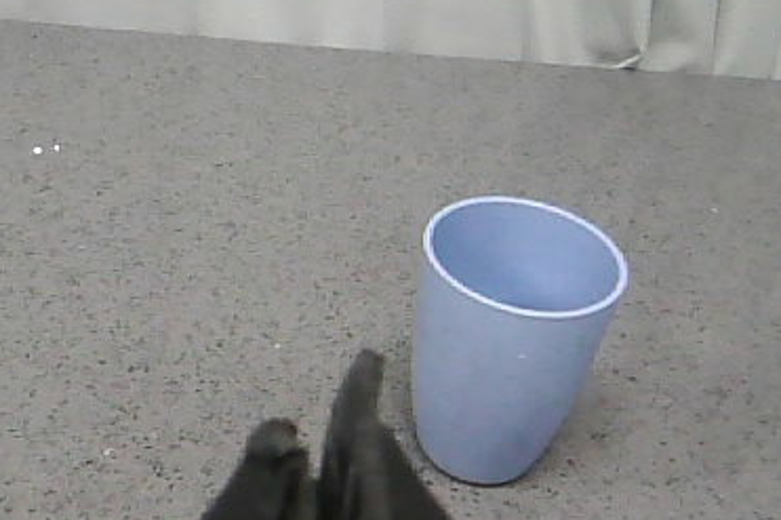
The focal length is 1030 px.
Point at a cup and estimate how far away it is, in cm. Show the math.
Location: (523, 287)
Opposite edges: (436, 465), (549, 204)
Size in pixels = √((549 − 436)² + (465 − 204)²) = 284 px
Physical size ≈ 12.0 cm
Distance from the camera = focal length × physical size / size in pixels = 1030 × 12.0 / 284 = 43.5 cm
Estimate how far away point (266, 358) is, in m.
0.494
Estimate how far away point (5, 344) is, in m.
0.485
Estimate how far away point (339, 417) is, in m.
0.120
